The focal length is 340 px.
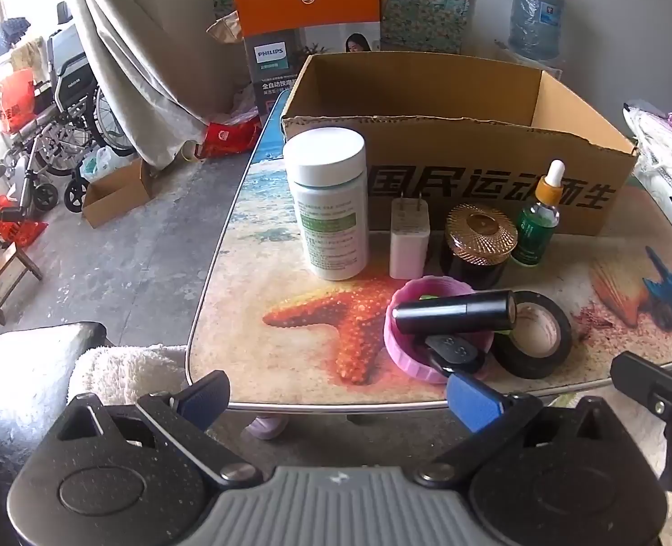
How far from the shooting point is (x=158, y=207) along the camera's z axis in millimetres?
1189

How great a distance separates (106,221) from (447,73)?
138.6 cm

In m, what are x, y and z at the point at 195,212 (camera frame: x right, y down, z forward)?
(-0.506, -0.224, 1.136)

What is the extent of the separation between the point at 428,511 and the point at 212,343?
232 mm

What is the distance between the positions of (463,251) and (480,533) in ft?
0.706

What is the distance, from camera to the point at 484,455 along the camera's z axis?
60 millimetres

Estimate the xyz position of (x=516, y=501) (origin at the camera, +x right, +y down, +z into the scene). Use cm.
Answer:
(3.3, 4.0, 4.4)

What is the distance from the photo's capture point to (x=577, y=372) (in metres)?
0.200

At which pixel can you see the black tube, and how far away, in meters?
[455, 312], 0.191 meters

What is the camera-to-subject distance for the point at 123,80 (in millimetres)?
987

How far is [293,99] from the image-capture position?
253 mm

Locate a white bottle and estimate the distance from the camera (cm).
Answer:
[330,203], 21.4 cm

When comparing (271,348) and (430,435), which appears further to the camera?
(430,435)

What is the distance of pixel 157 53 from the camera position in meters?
0.938

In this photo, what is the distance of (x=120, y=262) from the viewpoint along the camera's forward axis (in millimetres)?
1017

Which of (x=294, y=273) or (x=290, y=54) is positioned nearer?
(x=294, y=273)

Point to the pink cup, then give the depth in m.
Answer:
[408,348], 0.208 m

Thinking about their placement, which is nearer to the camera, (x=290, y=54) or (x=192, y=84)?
(x=290, y=54)

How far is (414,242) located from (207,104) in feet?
4.562

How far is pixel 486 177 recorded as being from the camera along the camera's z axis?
24.8 cm
